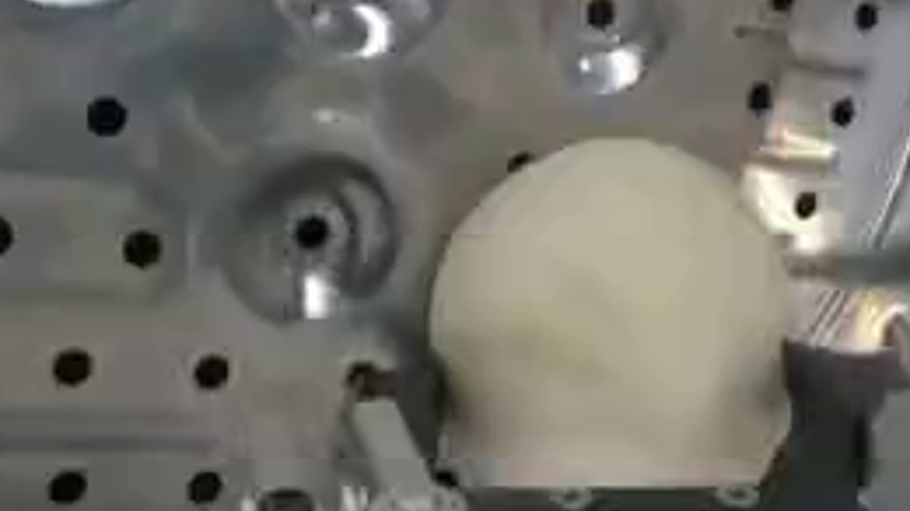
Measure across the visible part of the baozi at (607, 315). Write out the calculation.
True span ≈ 6.7 cm
Edge pixels: (428, 315), (789, 315)
Span in the image = 789 − 428 = 361 px
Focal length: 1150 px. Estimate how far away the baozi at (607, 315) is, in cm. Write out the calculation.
Distance = focal length × true span ÷ span in the image = 1150 × 6.7 ÷ 361 = 21.3 cm
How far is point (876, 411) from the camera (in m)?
0.16
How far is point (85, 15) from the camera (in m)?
0.19
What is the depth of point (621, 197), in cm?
21.1
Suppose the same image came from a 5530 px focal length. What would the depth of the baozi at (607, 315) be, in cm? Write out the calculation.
Distance = focal length × true span ÷ span in the image = 5530 × 6.7 ÷ 361 = 102.6 cm
